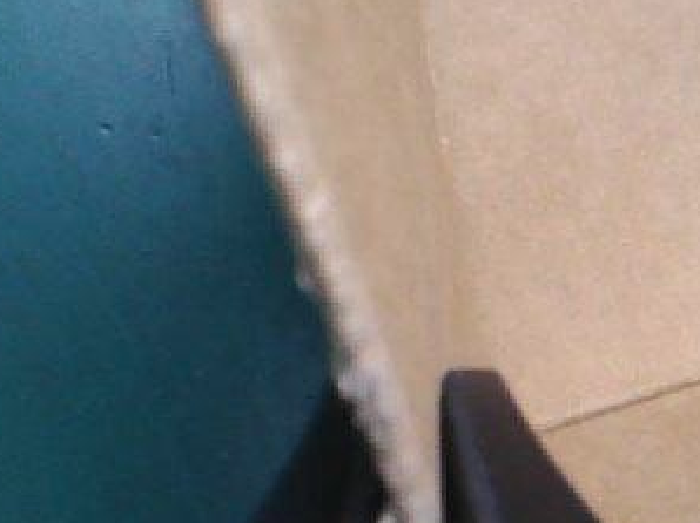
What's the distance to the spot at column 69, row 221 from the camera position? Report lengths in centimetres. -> 24.3 cm
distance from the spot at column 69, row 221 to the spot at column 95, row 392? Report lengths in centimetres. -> 3.7 cm
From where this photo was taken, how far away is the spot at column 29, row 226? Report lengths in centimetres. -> 24.2 cm
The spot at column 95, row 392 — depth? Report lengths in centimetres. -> 25.0 cm
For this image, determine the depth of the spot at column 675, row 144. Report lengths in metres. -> 0.241 m
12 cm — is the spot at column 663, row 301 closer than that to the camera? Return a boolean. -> false
